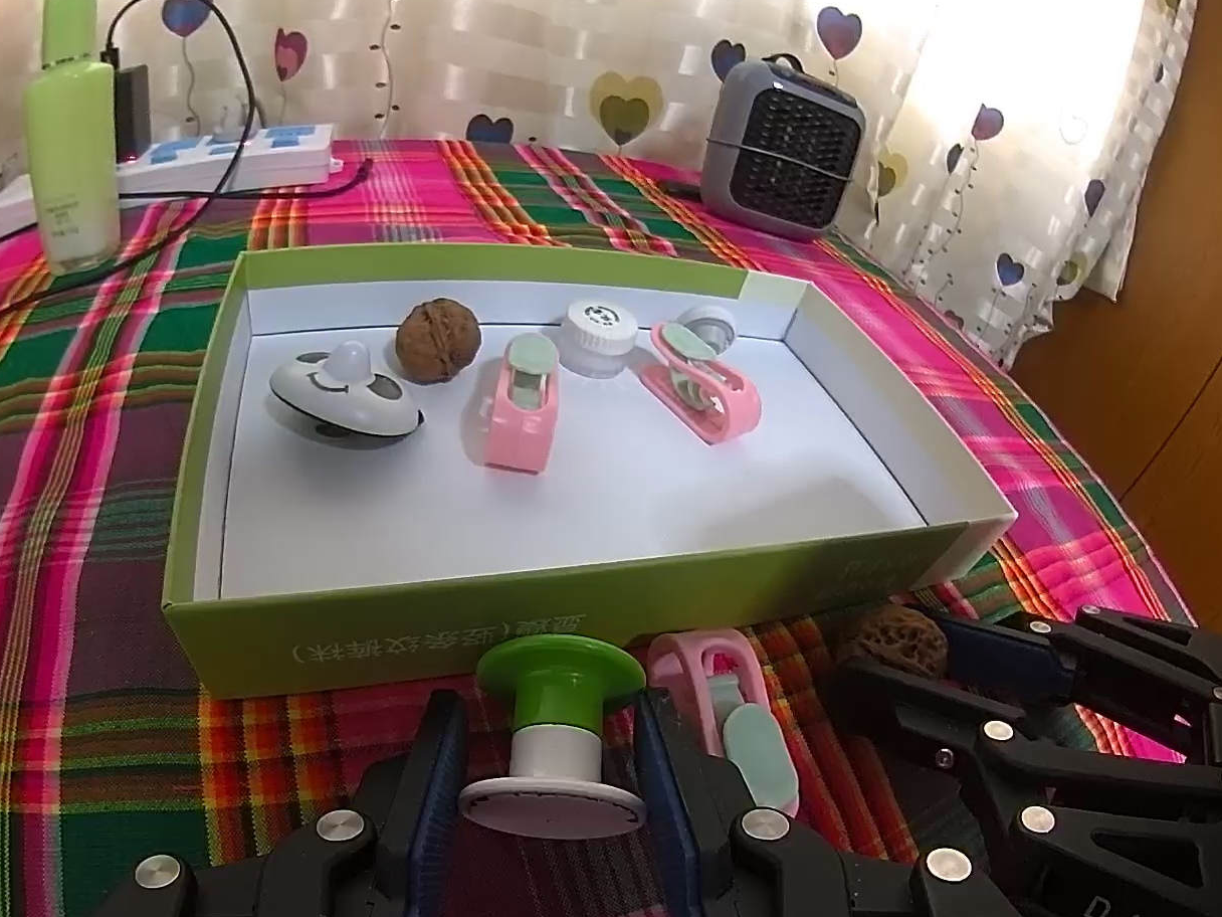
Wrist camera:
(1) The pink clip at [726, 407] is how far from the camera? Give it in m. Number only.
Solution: 0.192
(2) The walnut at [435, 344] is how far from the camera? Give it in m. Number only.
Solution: 0.185
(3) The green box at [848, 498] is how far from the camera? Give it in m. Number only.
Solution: 0.204
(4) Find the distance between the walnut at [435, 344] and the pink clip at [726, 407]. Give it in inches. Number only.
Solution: 3.7
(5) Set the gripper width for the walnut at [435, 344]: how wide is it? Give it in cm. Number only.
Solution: 2.8
